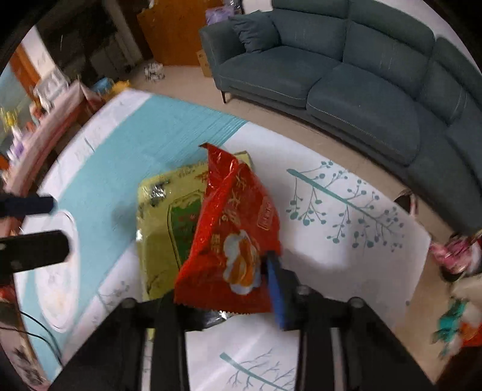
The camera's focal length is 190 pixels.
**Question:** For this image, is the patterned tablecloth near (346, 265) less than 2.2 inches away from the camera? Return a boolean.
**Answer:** false

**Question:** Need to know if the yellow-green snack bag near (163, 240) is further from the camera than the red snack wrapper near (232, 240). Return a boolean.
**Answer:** true

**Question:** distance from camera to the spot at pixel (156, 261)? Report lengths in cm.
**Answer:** 12.5 centimetres

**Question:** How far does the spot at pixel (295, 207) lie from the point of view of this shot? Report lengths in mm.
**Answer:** 156 millimetres

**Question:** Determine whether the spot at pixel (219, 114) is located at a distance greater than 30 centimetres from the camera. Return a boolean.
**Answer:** false

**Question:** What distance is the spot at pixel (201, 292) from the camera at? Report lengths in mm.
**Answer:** 68 millimetres

